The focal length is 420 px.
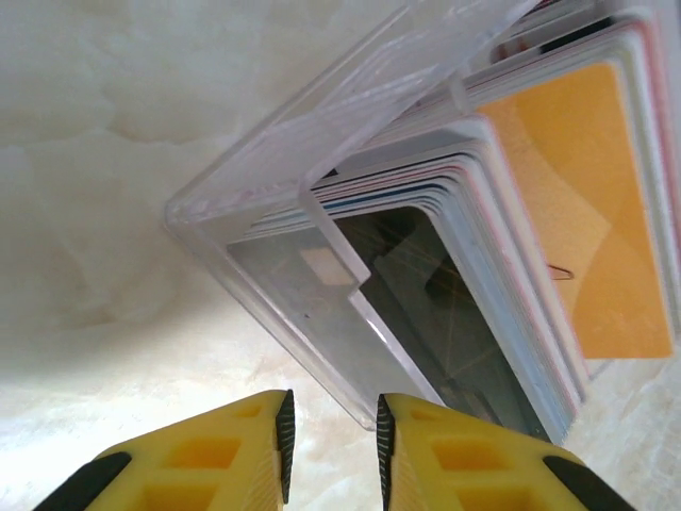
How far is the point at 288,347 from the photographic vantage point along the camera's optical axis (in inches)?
5.01

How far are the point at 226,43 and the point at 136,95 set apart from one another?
25 millimetres

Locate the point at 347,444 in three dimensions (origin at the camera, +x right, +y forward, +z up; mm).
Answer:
(5, 149, -66)

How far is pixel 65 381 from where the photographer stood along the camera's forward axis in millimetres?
98

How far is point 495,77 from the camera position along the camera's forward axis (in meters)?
0.08

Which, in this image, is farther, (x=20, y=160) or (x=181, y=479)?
(x=20, y=160)

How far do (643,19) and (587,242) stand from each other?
43mm

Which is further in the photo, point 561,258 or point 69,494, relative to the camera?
point 561,258

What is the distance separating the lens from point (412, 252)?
76 mm

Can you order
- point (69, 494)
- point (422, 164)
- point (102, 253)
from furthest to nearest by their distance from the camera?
point (102, 253)
point (422, 164)
point (69, 494)

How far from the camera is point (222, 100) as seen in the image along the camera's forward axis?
103 millimetres

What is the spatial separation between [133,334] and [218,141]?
0.05 m

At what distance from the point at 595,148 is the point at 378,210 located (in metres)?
0.04

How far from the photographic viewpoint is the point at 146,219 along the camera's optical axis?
0.10 meters

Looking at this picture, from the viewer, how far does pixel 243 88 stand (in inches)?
4.12

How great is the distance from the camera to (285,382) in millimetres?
130

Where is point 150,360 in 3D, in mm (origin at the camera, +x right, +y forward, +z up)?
(-47, 107, -26)

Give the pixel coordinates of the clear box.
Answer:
[319, 245]
